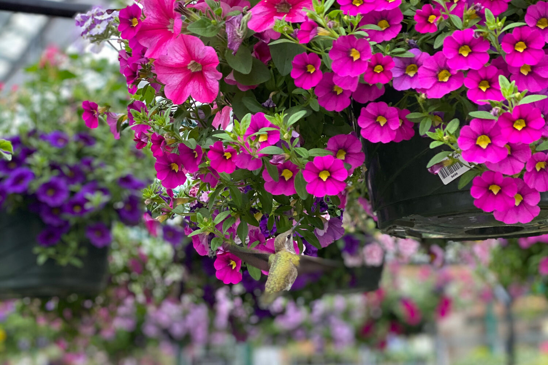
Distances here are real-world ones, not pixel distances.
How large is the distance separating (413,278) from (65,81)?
5.22m

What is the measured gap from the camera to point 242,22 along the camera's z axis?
0.43 m

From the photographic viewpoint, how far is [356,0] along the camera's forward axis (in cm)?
44

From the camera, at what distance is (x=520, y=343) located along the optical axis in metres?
6.96

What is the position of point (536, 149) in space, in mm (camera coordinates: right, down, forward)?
(195, -24, 419)

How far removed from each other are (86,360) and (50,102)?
539 centimetres

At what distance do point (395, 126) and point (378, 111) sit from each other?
0.06 ft

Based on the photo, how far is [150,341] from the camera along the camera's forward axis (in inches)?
199

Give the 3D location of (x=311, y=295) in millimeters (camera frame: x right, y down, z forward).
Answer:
(117, 359, 1789)

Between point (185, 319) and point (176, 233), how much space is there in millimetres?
3506

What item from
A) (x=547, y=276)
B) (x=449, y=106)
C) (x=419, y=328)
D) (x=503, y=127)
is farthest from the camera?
(x=419, y=328)

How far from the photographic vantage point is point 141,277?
191cm

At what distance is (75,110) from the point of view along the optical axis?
1556mm

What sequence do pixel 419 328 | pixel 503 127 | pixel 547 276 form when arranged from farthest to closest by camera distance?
pixel 419 328 > pixel 547 276 > pixel 503 127

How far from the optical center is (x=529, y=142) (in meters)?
0.39

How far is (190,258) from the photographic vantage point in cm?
162

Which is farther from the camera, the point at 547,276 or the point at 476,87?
the point at 547,276

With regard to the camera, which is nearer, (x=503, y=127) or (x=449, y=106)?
(x=503, y=127)

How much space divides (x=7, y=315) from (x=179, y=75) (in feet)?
17.5

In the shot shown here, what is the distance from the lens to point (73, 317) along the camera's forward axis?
188 cm

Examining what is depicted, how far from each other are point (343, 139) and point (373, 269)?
132 cm

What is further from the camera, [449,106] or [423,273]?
[423,273]

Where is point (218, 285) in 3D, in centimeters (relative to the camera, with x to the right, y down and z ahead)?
(-16, 29, 159)
